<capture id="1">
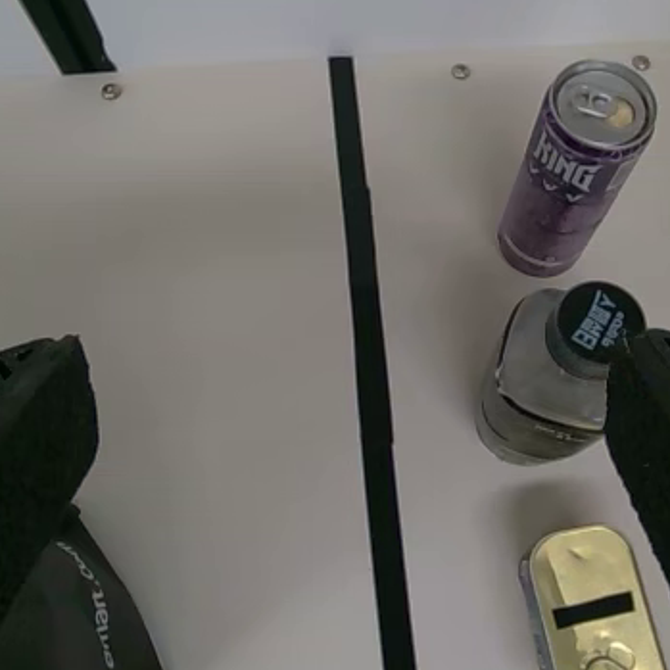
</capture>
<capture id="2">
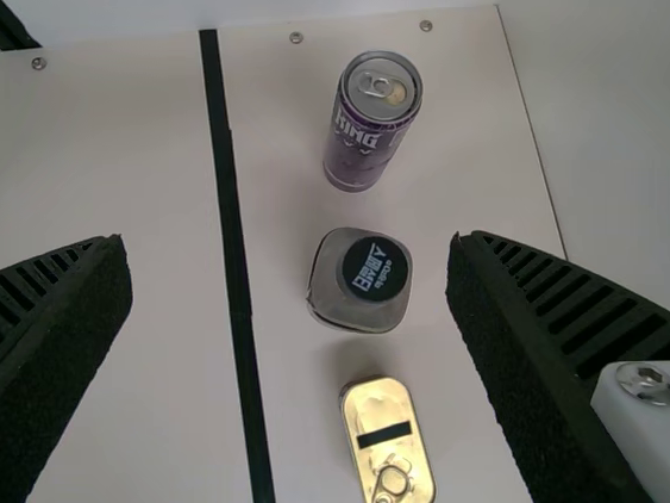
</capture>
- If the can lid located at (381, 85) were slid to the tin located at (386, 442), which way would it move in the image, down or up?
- Down
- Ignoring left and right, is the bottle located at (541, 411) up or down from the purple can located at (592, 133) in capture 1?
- Down
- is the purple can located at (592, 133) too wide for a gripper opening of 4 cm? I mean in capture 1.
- Yes
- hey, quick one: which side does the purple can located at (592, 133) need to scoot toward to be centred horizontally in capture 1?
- Left
